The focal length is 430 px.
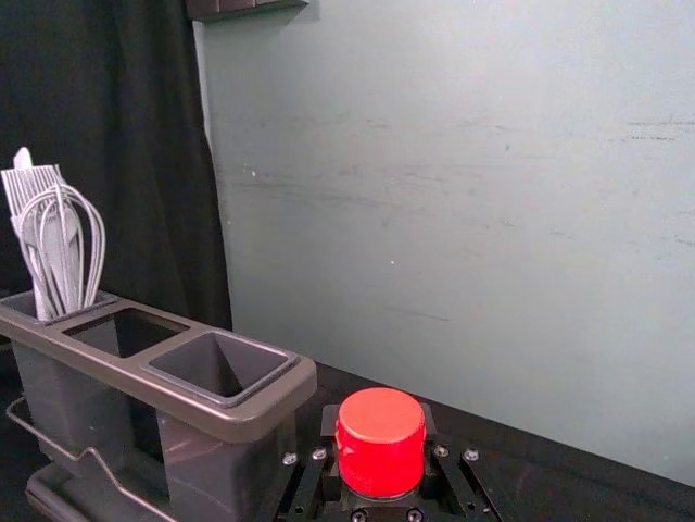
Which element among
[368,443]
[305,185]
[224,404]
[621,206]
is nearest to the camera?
[368,443]

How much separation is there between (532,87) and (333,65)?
1.067ft

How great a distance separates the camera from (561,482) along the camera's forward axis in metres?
0.353

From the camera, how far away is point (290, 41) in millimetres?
755

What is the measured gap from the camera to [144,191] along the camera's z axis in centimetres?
86.7

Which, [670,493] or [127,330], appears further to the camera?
[670,493]

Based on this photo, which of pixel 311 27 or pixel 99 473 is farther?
pixel 311 27

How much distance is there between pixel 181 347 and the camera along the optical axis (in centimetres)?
23.3

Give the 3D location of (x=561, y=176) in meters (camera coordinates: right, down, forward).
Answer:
(0.303, -0.120, 0.598)

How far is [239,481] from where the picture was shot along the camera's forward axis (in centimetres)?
20.1

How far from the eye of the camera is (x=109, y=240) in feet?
2.820

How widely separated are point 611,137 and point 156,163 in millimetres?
795

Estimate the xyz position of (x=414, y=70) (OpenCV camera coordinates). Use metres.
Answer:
(0.104, -0.297, 0.659)

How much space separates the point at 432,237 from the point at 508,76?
267 mm

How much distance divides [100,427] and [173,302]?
0.696 m

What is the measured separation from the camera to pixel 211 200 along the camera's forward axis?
93.2cm

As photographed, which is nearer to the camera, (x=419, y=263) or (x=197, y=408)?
(x=197, y=408)

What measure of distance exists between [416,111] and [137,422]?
57.2cm

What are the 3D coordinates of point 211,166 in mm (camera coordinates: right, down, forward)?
(-292, -204, 918)

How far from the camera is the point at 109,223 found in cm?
85.1

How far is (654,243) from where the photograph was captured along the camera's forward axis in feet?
1.852

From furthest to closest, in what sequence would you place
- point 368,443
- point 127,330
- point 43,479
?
point 43,479
point 127,330
point 368,443

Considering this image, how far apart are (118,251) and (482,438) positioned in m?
0.788
